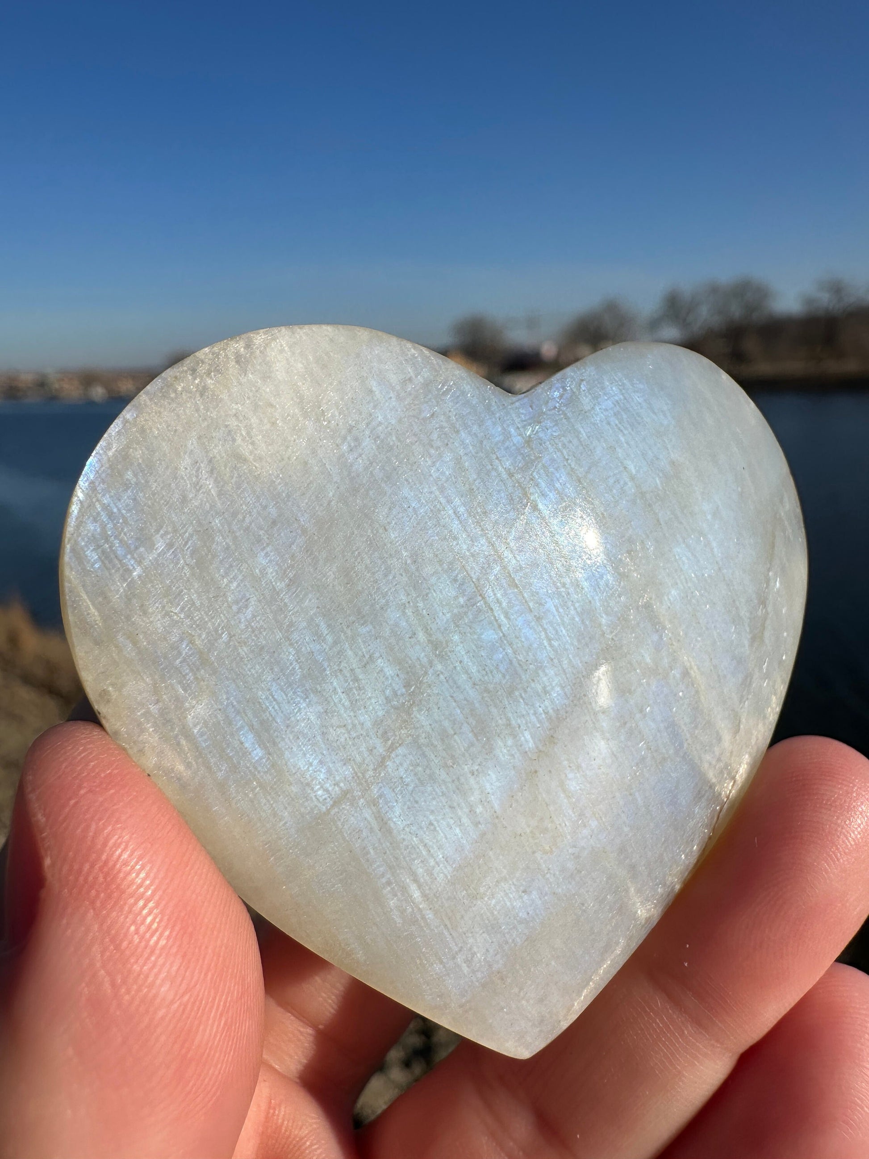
1. Please work out how wide the moonstone heart near [439, 645] is. Answer in a sentence.
For the moonstone heart near [439, 645], the width is 66 millimetres.
2. What is the distance between the camera and the moonstone heart near [439, 645]? Answer in a sentence.
Along the camera's viewing axis, the moonstone heart near [439, 645] is 83 millimetres out.
